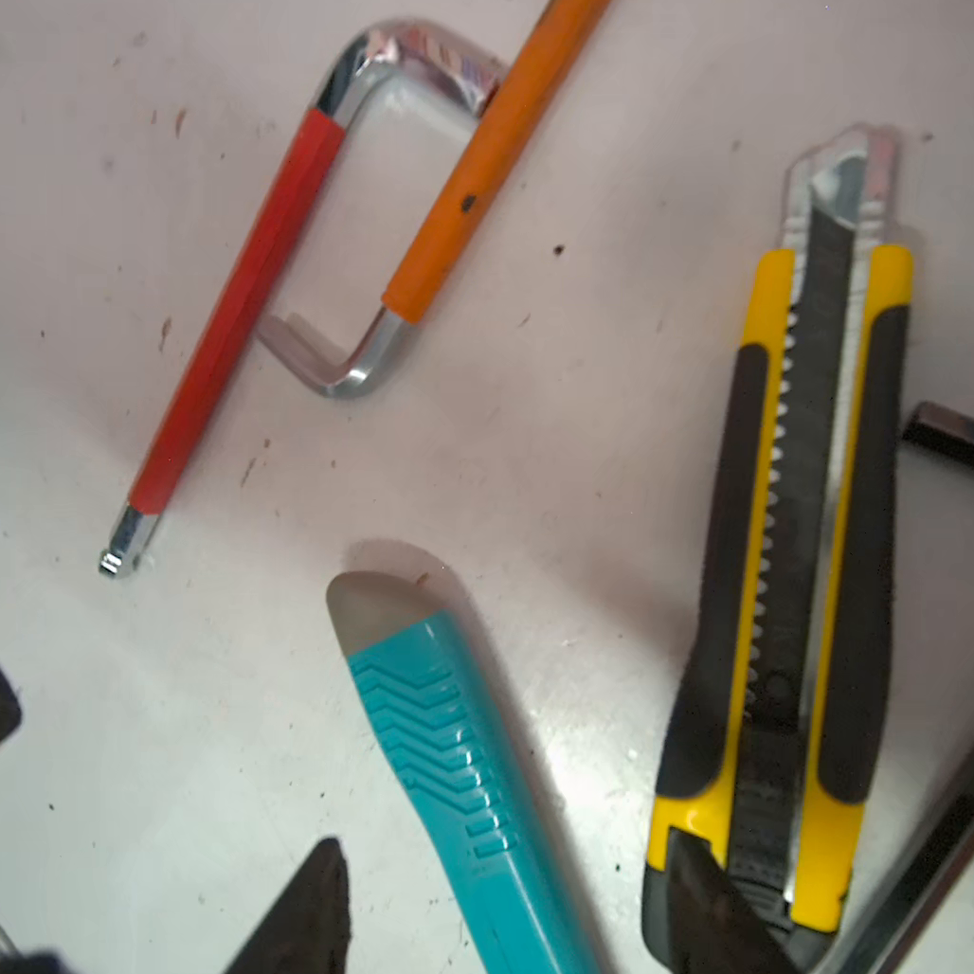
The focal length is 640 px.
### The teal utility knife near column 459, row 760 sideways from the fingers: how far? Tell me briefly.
Just about 0.3in left.

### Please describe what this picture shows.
Several hand tools lie on a pale, speckled surface, including a yellow and black utility knife, a teal-handled tool, and bent metal keys with red and orange sleeves, with dark gripper fingers visible at the bottom edge.

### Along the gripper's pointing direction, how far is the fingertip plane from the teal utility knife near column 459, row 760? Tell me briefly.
That'd be 2.0in.

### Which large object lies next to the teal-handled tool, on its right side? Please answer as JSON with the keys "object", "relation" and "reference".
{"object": "yellow and black utility knife", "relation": "next to, on the right", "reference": "teal-handled tool"}

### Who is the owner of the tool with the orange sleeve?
The photo cannot tell.

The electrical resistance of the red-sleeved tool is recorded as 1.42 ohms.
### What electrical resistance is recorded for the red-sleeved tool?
1.42 ohms

